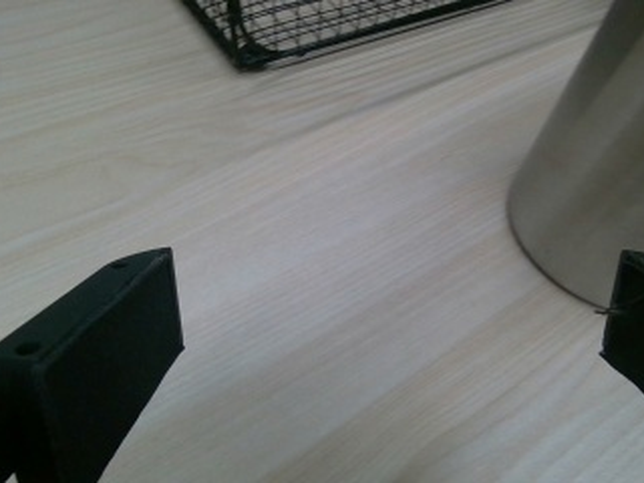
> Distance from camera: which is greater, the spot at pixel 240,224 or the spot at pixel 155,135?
That would be the spot at pixel 155,135.
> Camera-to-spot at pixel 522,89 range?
About 241 millimeters.
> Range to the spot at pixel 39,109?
Roughly 219 millimeters from the viewpoint.
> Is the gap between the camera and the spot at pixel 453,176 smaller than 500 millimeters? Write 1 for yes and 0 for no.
1
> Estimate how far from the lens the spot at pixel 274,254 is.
Estimated at 175 millimeters.
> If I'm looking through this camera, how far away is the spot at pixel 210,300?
164 millimeters from the camera.
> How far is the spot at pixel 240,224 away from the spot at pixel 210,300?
About 36 millimeters, straight-line.
